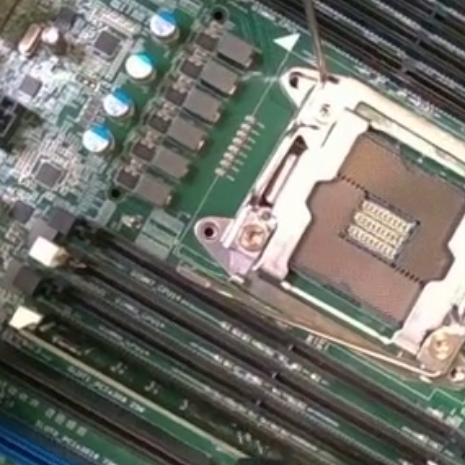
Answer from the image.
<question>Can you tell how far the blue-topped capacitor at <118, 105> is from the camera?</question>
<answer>7.8 in.</answer>
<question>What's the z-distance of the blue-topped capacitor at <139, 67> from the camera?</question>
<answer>7.8 in.</answer>
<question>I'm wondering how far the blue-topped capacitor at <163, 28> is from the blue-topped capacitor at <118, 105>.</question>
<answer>1.1 in.</answer>
